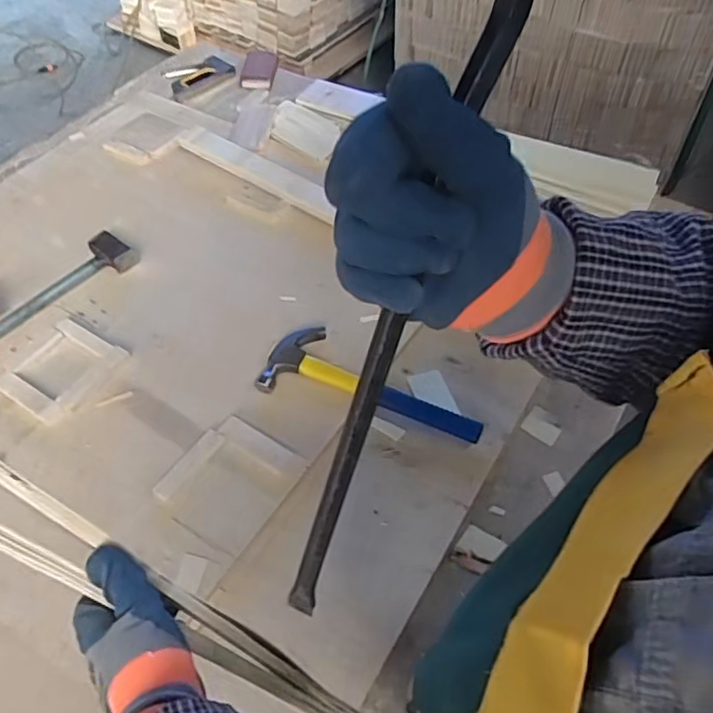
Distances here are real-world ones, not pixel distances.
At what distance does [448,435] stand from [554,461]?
0.503 ft

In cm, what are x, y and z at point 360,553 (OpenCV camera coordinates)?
(0.6, 25.0, 74.8)

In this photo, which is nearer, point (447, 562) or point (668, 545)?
point (668, 545)

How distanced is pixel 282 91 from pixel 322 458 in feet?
3.048

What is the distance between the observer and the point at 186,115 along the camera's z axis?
134.2cm

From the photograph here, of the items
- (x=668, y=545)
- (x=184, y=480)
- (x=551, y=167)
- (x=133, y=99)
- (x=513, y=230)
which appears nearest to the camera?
(x=668, y=545)

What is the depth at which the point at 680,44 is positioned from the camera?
1.535 m

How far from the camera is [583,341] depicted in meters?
0.307

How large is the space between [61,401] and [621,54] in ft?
5.450

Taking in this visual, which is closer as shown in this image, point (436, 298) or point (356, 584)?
point (436, 298)

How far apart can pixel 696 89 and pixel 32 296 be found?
5.648 feet

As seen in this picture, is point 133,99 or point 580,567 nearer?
point 580,567

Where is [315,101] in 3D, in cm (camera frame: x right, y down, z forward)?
(-8.9, -55.9, 130.6)

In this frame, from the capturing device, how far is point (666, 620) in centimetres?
18.4

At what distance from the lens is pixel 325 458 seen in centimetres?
79.4

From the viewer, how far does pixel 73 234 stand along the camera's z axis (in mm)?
1063

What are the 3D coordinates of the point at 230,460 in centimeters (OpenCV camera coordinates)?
(-16.9, 14.0, 80.1)

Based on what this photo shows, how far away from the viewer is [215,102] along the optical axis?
138.8 centimetres

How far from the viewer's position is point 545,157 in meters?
1.104

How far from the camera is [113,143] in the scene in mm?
1240

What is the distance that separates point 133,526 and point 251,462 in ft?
0.538

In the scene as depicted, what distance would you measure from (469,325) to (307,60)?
2509mm

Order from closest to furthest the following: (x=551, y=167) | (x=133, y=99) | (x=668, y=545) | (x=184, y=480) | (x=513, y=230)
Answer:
(x=668, y=545)
(x=513, y=230)
(x=184, y=480)
(x=551, y=167)
(x=133, y=99)
